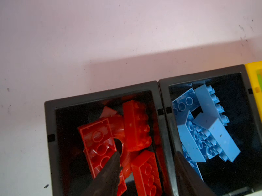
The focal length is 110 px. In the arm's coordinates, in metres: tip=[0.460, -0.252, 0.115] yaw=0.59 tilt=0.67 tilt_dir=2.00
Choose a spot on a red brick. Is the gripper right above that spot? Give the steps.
Red brick: pixel (146, 171)
Where the gripper would land: (140, 146)
Error right in the image ≈ 0.010 m
Error up in the image ≈ -0.034 m
Image right, in the arm's axes = (cos(yaw), sin(yaw)) = (cos(0.59), sin(0.59)) = (0.831, 0.556)
Image up, in the arm's axes = (-sin(yaw), cos(yaw)) = (-0.556, 0.831)
Move = error right · image right + error up · image up = 0.010 · (0.831, 0.556) + (-0.034) · (-0.556, 0.831) = (0.027, -0.023) m
New position = tip + move = (0.460, -0.252) + (0.027, -0.023) = (0.487, -0.275) m
Distance to move = √(0.027² + (-0.023)²) = 0.035 m
Lined up (within 0.02 m)? 0.035 ≥ 0.02, so no
